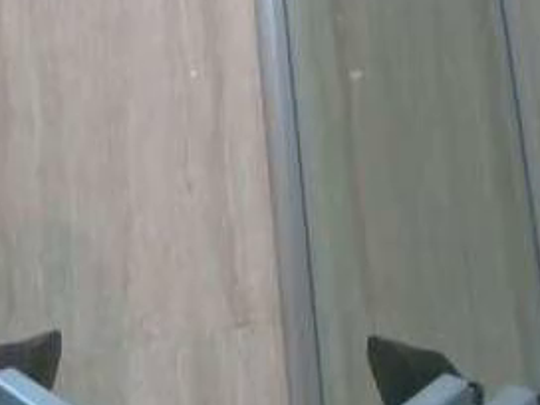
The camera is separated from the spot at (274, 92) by 91.8 centimeters.
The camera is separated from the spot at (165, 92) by 84.6 centimeters.
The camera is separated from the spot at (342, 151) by 88.7 centimeters.
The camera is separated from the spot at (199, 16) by 88.3 centimeters.
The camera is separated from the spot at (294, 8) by 92.6 centimeters.
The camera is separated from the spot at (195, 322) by 83.8 centimeters.
